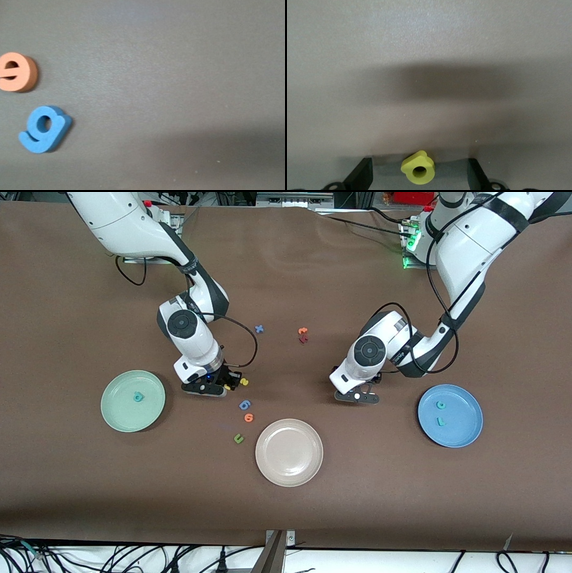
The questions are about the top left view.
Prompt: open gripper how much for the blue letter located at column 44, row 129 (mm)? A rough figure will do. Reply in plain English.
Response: Roughly 26 mm.

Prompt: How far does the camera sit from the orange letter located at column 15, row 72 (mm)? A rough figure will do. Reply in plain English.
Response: Estimated at 157 mm.

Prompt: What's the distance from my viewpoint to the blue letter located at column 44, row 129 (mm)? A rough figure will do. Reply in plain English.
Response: I'd say 162 mm.

